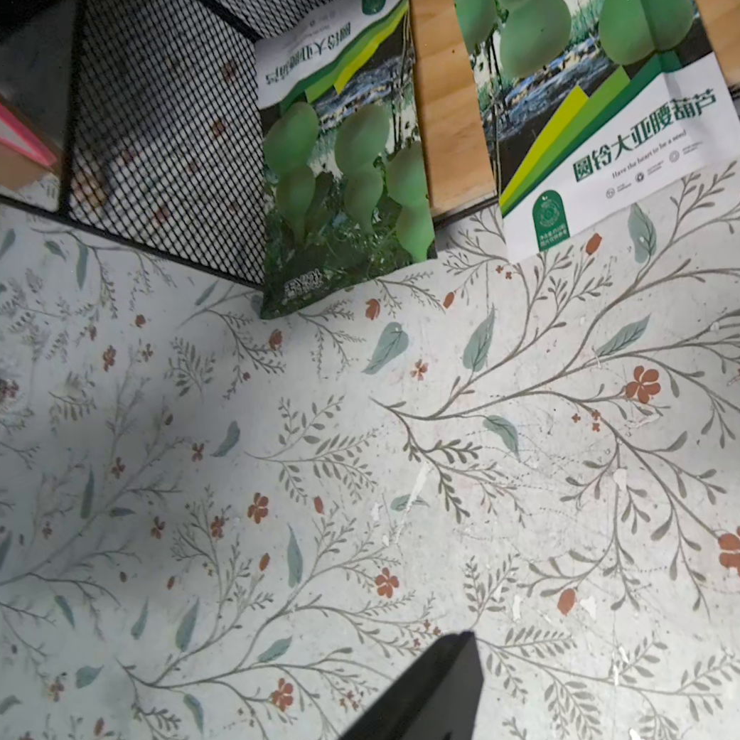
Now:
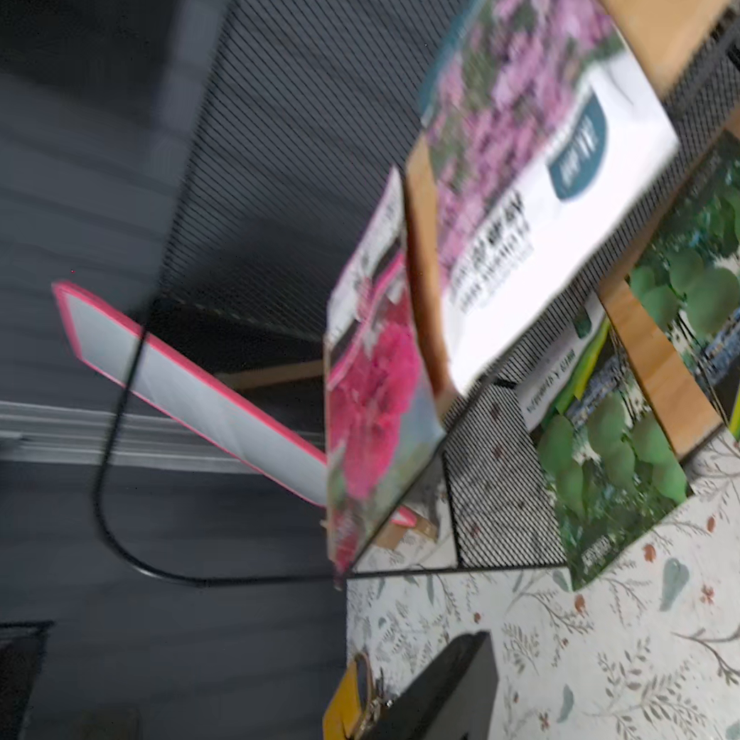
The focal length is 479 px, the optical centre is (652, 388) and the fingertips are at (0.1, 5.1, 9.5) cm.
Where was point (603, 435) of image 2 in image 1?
[354, 150]
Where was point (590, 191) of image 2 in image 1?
out of view
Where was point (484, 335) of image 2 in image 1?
out of view
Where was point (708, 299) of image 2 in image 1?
[530, 32]
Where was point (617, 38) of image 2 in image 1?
out of view
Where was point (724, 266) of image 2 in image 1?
out of view
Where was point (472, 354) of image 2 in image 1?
out of view
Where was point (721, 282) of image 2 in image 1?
[552, 17]
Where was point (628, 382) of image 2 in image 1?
[405, 96]
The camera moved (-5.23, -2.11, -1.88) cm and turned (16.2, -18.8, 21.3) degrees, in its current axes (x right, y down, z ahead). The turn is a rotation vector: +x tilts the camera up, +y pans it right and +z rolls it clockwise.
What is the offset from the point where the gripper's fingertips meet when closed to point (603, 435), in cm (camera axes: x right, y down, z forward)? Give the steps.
Match in image 1: (354, 150)
Lens distortion: small
With the camera's turn undone = (354, 150) rotated by (-16.2, 18.8, -21.3) degrees = (521, 392)
Parallax in x = 521 - 603 = -82 px
Pixels from centre = 521 - 652 = -131 px
Depth = (focal length · move right - pixels from centre · move ahead) / parallax = (479 · (-5.23) - (-131) · (-1.88)) / (-82) = (-2505.17 - 246.28) / (-82) = -2751.45 / (-82) = 33.6 cm
Right of the camera ≈ -3.5 cm
Down from the camera ≈ 3.1 cm
From the fingertips = (right, down, depth) - fingertips = (-3.5, 3.1, 33.6) - (0.1, 5.1, 9.5) = (-3.6, -2.0, 24.1) cm
Is that point where the fingertips would close? no
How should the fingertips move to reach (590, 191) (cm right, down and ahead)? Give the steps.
Match in image 1: out of view, so can't triangulate
Estimated depth ≈ 13.9 cm
Right of the camera ≈ -1.8 cm
Down from the camera ≈ -5.3 cm
From the fingertips = (right, down, depth) - fingertips = (-1.8, -5.3, 13.9) - (0.1, 5.1, 9.5) = (-1.9, -10.4, 4.4) cm
Is that point where the fingertips would close? no
